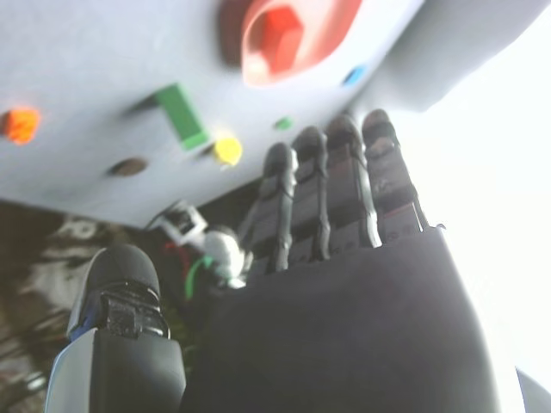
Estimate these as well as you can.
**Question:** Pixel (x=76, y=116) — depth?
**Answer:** 0.269 meters

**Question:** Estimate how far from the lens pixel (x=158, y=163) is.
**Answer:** 0.439 meters

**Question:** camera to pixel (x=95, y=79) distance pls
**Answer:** 0.243 meters

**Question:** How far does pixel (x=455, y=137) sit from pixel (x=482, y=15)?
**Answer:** 0.222 meters

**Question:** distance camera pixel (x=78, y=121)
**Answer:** 0.277 meters

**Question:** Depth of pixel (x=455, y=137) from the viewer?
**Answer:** 0.575 meters

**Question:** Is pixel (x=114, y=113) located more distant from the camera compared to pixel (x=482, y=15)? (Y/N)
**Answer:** N

